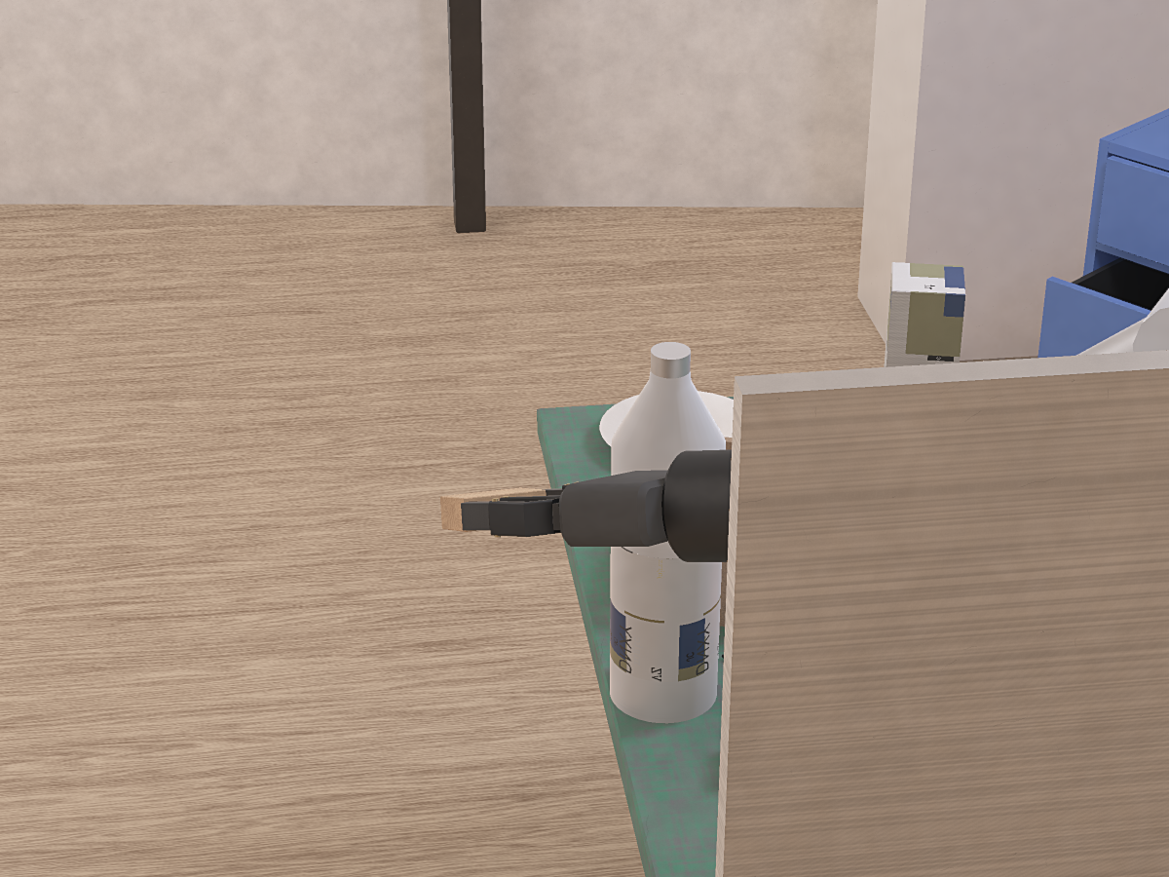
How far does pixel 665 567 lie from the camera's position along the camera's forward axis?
165.0 cm

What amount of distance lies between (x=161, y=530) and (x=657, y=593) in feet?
5.535

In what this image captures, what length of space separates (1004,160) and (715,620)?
200.8cm

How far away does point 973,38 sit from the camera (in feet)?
11.209

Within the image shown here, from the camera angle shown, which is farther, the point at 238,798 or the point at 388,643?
the point at 388,643

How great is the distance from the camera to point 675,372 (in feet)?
5.256

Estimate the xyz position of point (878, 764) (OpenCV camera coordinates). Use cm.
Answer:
(16.1, 17.9, 117.5)

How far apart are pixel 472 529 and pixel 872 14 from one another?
9.391ft

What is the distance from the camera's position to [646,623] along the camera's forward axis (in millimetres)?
1678

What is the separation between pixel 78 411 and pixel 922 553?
103.40 inches

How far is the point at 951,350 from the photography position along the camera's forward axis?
6.594 ft

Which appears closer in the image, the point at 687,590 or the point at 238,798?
the point at 687,590

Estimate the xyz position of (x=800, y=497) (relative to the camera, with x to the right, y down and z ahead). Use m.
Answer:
(0.109, 0.030, 1.087)

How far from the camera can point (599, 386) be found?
3617 millimetres

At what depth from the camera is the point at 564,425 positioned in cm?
216.3

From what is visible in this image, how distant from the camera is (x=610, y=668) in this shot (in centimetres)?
174.2

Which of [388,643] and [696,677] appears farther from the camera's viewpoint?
[388,643]
